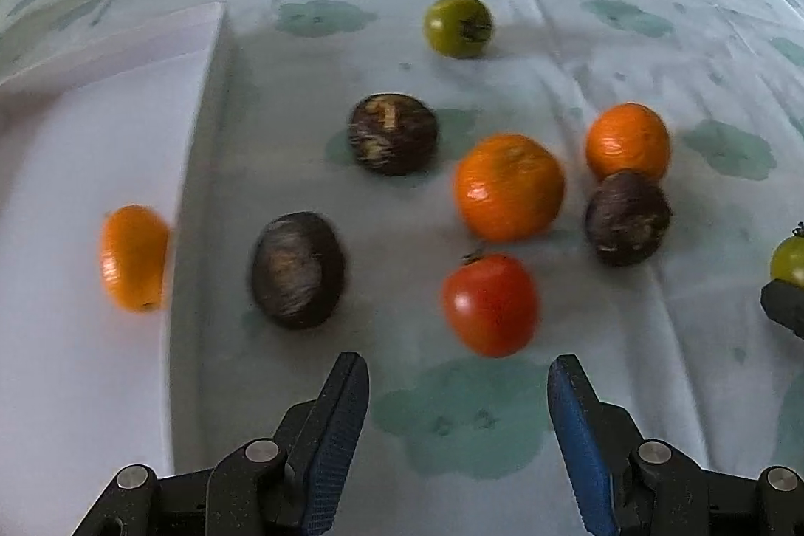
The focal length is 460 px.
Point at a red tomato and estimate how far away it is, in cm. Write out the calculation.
Position in the image: (492, 300)
Edges: (476, 259), (508, 354)
Size in pixels = √((508 − 476)² + (354 − 259)²) = 100 px
True size ≈ 3.3 cm
Depth = focal length × true size ÷ size in pixels = 460 × 3.3 ÷ 100 = 15.2 cm
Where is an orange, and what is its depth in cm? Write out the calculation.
Position in the image: (509, 184)
Edges: (457, 201), (562, 171)
Size in pixels = √((562 − 457)² + (201 − 171)²) = 109 px
True size ≈ 4.1 cm
Depth = focal length × true size ÷ size in pixels = 460 × 4.1 ÷ 109 = 17.3 cm
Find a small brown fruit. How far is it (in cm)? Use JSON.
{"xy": [627, 217], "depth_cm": 16.5}
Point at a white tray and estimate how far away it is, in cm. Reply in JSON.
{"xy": [102, 140], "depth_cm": 19.1}
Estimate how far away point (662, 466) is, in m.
0.070
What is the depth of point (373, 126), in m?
0.179
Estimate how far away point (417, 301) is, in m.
0.167
